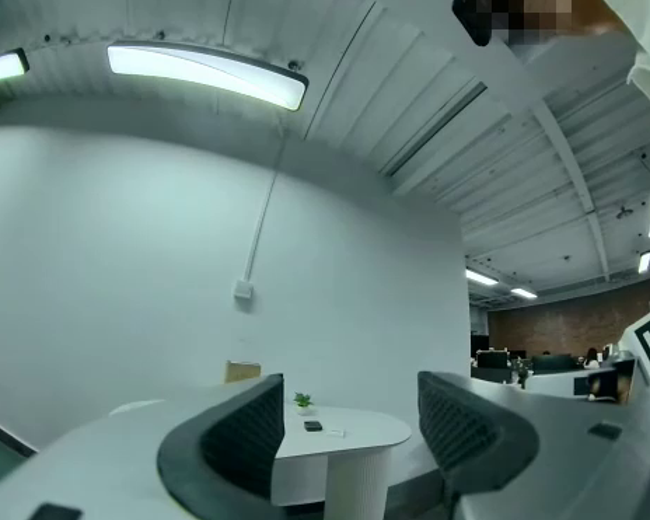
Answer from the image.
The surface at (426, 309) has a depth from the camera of 1.55 metres.
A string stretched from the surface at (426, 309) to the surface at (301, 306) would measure 1.01 metres.
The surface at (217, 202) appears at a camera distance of 1.25 metres.
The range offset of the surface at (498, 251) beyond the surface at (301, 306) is 1.44 metres.
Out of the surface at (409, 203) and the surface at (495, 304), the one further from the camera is the surface at (495, 304).
